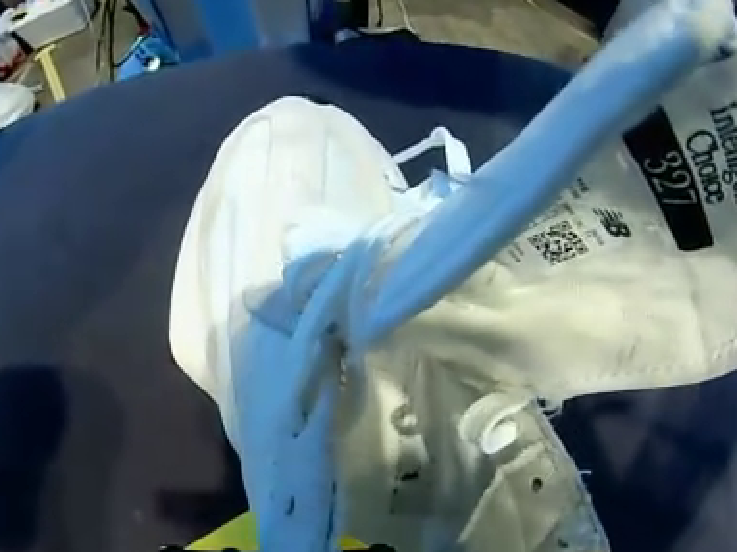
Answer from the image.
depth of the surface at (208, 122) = 24.2 cm
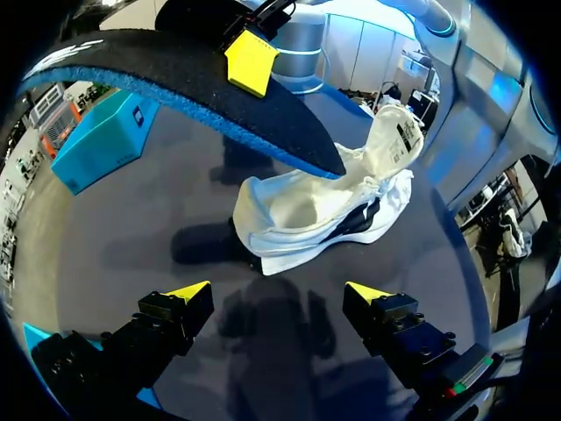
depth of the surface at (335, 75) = 185.8 cm
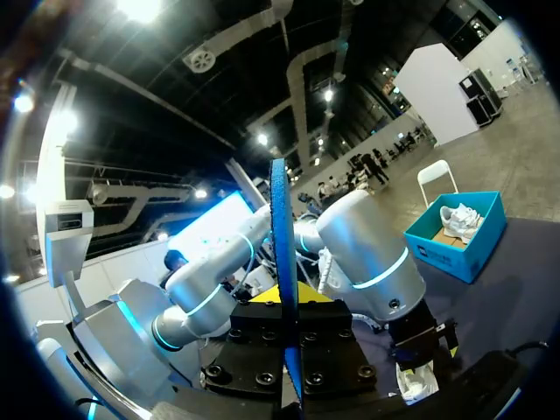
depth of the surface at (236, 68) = 337.3 cm
